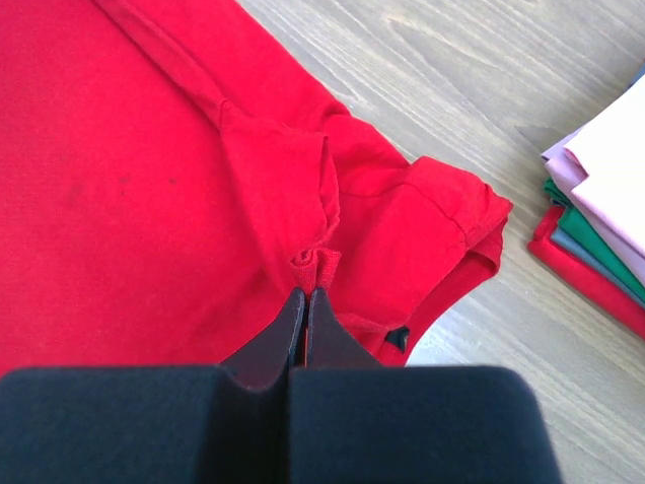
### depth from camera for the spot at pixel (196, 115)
30.1 cm from the camera.

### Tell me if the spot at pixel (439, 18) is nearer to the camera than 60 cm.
Yes

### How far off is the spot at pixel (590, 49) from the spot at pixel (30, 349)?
It comes to 49.2 cm.

